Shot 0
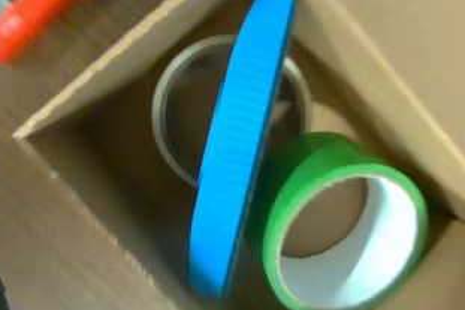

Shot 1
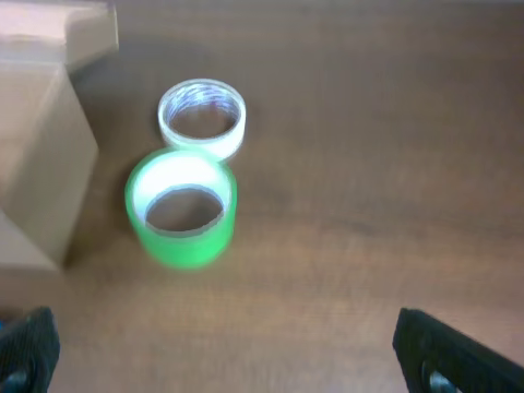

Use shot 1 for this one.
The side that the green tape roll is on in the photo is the left.
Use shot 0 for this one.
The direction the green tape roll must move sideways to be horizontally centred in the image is left.
